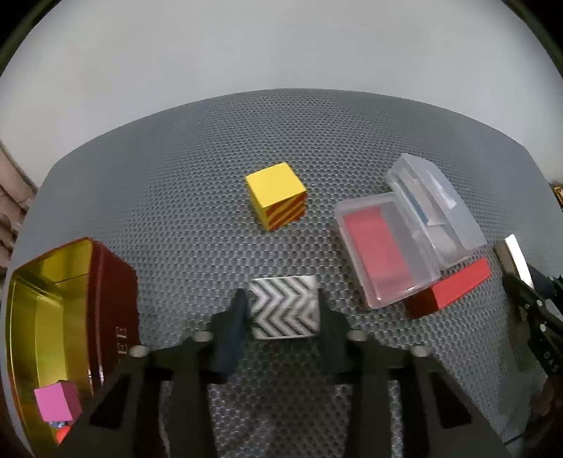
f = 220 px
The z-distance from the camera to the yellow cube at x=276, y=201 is 0.127 m.
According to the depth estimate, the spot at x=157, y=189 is 0.181 m from the camera.
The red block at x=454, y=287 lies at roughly 0.092 m from the camera.
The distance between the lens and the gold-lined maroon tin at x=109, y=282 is 0.107 m.
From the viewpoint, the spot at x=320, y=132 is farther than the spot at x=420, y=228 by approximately 0.085 m.
